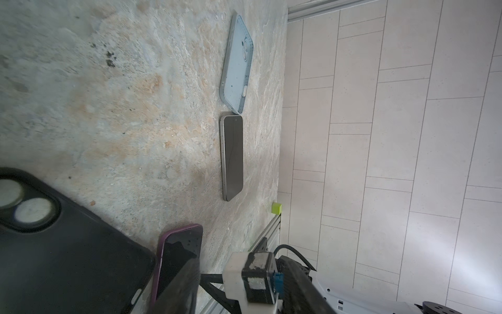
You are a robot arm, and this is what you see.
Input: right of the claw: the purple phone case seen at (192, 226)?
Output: Nope
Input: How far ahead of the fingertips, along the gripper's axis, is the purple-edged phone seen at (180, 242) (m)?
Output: Approx. 0.101 metres.
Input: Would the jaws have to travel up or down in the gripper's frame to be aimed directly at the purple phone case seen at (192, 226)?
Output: In the gripper's frame, the vertical direction toward the purple phone case seen at (192, 226) is down.
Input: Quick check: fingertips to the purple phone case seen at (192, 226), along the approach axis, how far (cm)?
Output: 12.5 centimetres in the pointing direction.
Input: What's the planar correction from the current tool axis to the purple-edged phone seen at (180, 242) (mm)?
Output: Shift 77 millimetres to the left and 94 millimetres down.
